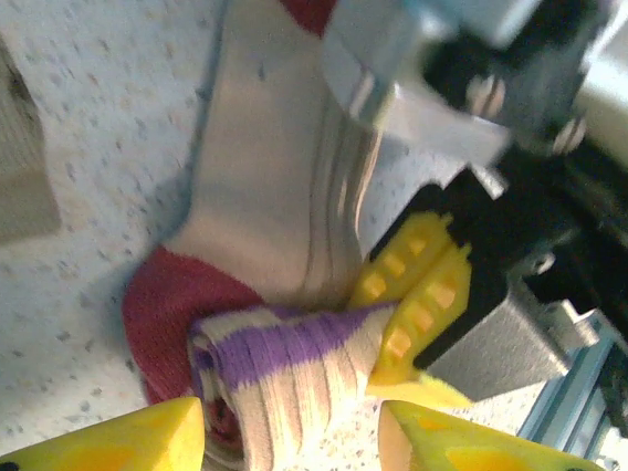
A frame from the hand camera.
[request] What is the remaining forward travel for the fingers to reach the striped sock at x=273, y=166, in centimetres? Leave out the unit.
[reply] 10.2
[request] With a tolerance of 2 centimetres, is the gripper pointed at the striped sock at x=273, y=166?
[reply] no
